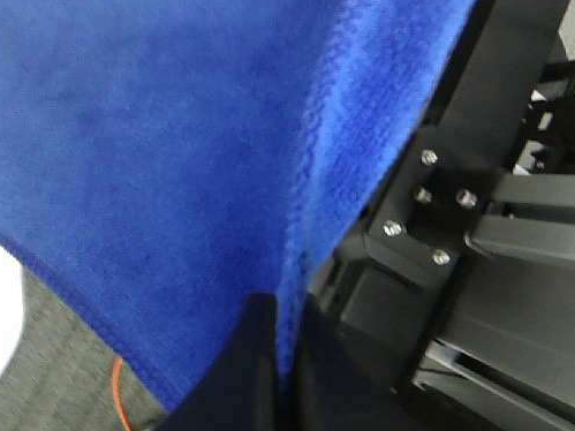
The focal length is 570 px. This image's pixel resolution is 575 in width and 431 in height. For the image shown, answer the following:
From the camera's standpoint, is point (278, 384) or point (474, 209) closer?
point (278, 384)

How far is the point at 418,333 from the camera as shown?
0.43 meters

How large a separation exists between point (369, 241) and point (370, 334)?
0.341ft

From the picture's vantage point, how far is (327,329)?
101mm

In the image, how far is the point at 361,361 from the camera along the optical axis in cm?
42.0

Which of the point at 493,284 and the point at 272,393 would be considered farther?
the point at 493,284

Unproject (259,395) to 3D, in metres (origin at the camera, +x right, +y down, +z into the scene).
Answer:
(-0.004, 0.025, 0.081)

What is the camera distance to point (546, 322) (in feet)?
1.19

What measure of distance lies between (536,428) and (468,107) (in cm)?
22.1

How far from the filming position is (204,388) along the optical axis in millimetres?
82

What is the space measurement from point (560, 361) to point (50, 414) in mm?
891

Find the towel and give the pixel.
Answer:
[142,107]

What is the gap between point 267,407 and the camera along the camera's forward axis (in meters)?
0.08

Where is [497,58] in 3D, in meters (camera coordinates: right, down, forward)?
(0.154, -0.116, 0.419)

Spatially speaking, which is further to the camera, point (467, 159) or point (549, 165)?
point (549, 165)

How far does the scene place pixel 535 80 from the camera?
0.43 m

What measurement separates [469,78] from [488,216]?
0.507 feet

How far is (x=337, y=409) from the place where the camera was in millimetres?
77
